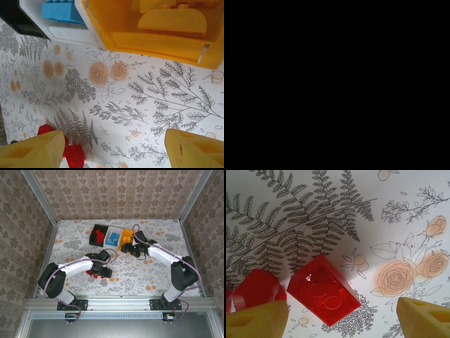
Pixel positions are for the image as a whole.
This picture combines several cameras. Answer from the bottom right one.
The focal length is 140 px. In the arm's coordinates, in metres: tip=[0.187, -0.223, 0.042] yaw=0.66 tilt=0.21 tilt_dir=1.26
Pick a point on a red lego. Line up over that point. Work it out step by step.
Red lego: at (322, 289)
Spot straight below the gripper: (339, 296)
Offset right in the image ≈ -0.012 m
Offset up in the image ≈ 0.008 m
Image right, in the arm's axes = (cos(yaw), sin(yaw)) = (cos(0.66), sin(0.66)) = (0.790, 0.613)
Image up, in the arm's axes = (-sin(yaw), cos(yaw)) = (-0.613, 0.790)
Move = offset right × image right + offset up × image up = -0.012 × (0.790, 0.613) + 0.008 × (-0.613, 0.790) = (-0.014, -0.001) m
Goal = tip + move = (0.187, -0.223) + (-0.014, -0.001) = (0.173, -0.224) m
Length of the move = √((-0.014)² + (-0.001)²) = 0.014 m
Lined up already (within 0.02 m)? 0.014 < 0.02, so yes
